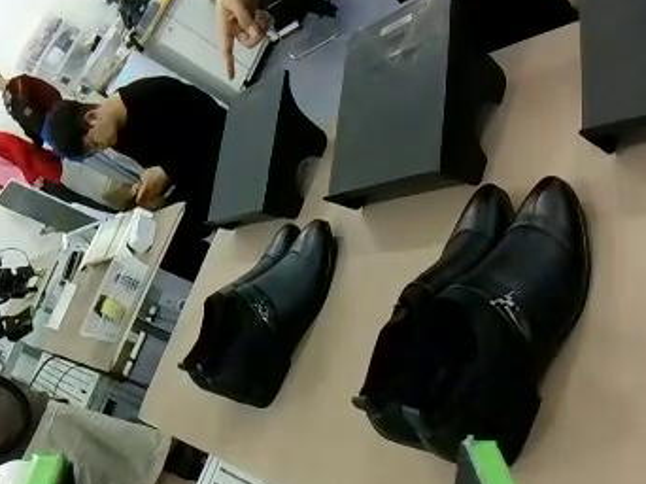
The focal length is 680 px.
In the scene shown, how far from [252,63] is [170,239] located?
274.1 cm

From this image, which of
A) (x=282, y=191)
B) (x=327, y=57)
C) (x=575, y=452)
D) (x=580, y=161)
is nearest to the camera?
(x=575, y=452)

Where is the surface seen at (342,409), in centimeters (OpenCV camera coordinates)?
(2.4, 18.5, 75.0)

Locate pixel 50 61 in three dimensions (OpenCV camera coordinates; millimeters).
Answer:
(-2191, -1504, 5168)

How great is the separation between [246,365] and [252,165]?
1.251 ft

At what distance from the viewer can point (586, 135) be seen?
0.57m

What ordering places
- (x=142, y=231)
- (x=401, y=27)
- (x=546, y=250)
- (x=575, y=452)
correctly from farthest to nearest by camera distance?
(x=142, y=231) → (x=401, y=27) → (x=546, y=250) → (x=575, y=452)

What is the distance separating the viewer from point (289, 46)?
4.57 m

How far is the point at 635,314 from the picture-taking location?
1.665ft

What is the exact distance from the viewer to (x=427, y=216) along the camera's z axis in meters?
0.81

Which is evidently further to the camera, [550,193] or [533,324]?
[550,193]

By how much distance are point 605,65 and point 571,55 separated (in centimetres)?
18.1

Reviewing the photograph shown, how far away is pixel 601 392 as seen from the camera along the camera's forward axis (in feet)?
1.64

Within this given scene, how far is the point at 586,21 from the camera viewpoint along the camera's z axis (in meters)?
0.58

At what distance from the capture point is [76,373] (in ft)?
7.32

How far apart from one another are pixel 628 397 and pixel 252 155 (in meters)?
0.77

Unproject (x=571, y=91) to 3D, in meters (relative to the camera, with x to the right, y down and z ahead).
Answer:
(0.270, -0.162, 0.700)

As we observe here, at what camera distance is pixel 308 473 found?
738 mm

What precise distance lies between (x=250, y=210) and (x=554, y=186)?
1.892 feet

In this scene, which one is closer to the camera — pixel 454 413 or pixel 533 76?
pixel 454 413

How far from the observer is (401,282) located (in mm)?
787

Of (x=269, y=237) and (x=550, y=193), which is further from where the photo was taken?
(x=269, y=237)

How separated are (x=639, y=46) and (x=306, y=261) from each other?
0.52m
